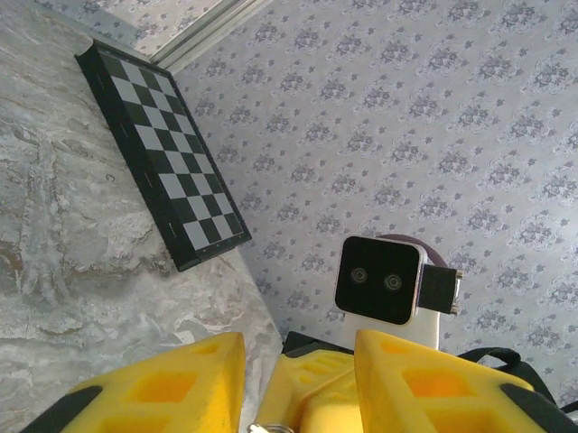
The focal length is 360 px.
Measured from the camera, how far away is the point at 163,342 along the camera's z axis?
42.4 centimetres

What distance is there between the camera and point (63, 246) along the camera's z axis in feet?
1.199

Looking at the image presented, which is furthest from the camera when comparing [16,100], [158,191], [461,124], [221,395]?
[461,124]

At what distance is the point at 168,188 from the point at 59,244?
0.168 meters

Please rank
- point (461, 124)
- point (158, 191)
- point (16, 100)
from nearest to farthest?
1. point (16, 100)
2. point (158, 191)
3. point (461, 124)

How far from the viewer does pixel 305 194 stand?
725 mm

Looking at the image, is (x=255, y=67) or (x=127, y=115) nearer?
(x=127, y=115)

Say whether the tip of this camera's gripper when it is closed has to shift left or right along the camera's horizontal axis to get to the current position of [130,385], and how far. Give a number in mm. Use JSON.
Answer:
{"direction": "left", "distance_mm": 31}

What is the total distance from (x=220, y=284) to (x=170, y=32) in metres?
0.526

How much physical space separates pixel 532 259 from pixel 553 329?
0.130 meters

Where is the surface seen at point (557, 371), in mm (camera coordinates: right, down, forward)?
(470, 274, 623)

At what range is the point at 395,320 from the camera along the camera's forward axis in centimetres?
17.5

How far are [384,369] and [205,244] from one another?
47.8 centimetres

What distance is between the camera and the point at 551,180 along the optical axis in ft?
1.963

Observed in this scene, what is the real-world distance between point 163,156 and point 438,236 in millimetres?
500

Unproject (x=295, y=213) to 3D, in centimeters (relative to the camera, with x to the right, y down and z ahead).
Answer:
(0.5, -0.8, 73.4)

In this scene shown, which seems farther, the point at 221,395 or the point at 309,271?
the point at 309,271

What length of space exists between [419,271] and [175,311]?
0.377m

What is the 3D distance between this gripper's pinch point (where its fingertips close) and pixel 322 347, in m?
0.079

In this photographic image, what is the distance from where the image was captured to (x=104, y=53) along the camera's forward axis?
20.17 inches

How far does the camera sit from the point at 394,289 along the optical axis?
0.177 metres

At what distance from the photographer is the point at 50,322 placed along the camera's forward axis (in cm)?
32.1

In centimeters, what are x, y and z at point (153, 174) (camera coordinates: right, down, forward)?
(-19.6, -6.0, 49.8)

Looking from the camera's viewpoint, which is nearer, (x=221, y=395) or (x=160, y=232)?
(x=221, y=395)

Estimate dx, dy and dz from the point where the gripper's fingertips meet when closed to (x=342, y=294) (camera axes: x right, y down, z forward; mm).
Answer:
(25, 6, 95)

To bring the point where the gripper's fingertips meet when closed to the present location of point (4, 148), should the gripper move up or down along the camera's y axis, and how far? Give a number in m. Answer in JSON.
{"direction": "up", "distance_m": 0.105}

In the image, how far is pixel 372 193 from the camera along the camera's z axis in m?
0.686
